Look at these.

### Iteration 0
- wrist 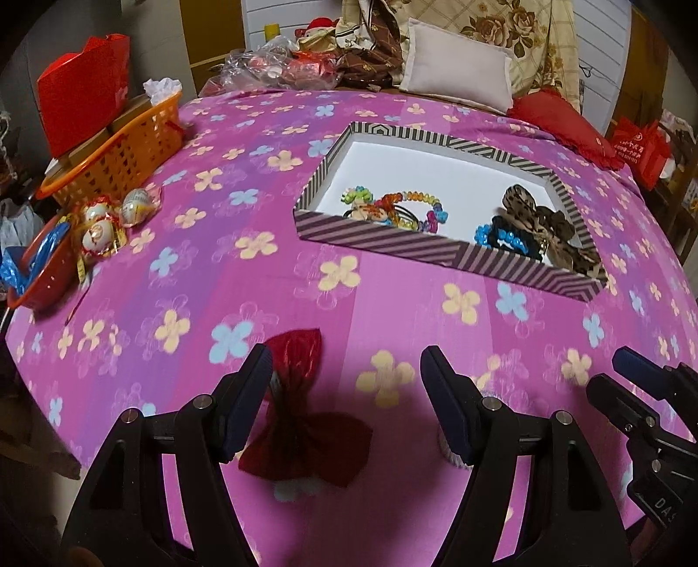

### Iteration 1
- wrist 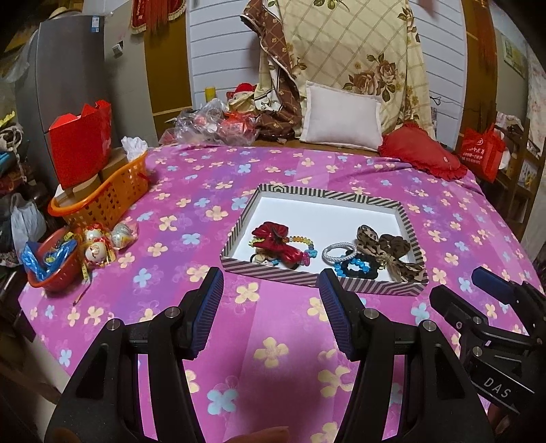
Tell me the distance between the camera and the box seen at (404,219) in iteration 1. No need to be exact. Approx. 38 cm
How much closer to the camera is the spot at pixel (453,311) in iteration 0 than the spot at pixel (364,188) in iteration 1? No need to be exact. 32 cm
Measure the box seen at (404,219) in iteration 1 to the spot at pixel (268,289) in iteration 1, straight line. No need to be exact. Approx. 31 cm
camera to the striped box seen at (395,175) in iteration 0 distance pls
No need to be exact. Approx. 32 cm
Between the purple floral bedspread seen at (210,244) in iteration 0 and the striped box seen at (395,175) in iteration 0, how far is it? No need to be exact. Approx. 24 cm
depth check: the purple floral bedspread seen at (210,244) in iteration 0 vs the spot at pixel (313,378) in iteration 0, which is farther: The purple floral bedspread seen at (210,244) in iteration 0
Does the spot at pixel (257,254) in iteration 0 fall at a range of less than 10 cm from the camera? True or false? False
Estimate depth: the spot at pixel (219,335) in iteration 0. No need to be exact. Approx. 20 cm
